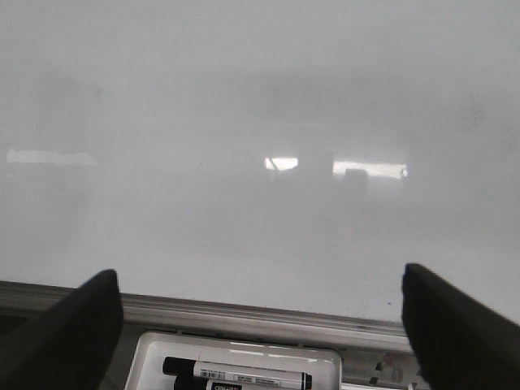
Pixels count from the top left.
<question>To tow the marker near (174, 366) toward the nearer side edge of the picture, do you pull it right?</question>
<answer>no</answer>
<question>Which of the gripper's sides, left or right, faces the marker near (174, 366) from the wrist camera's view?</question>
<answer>left</answer>
